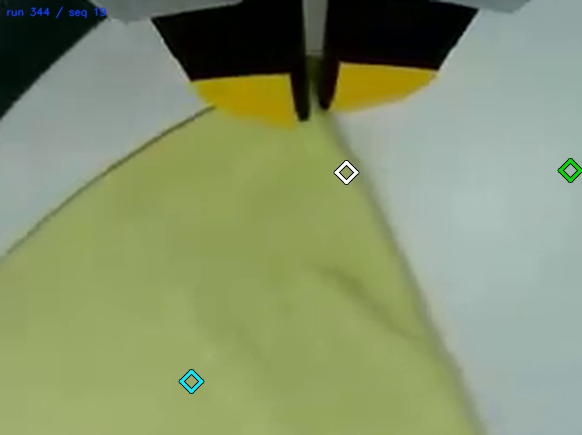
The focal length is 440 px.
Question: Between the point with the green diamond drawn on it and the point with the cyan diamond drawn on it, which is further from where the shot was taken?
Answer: The point with the cyan diamond drawn on it.

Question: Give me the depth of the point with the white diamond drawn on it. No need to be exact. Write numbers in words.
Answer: Fourteen centimetres.

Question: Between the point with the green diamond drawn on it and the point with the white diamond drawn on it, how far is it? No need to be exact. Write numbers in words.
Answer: Eight centimetres.

